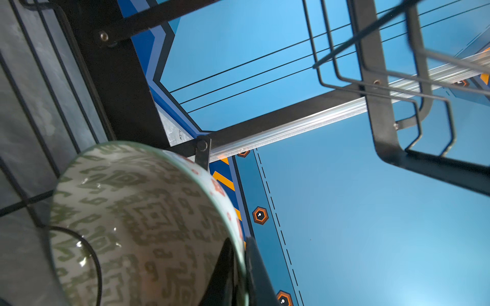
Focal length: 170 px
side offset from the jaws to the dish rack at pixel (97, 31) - left 4 in
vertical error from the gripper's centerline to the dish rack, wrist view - up 4 in
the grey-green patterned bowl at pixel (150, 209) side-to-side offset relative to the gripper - left 3 in
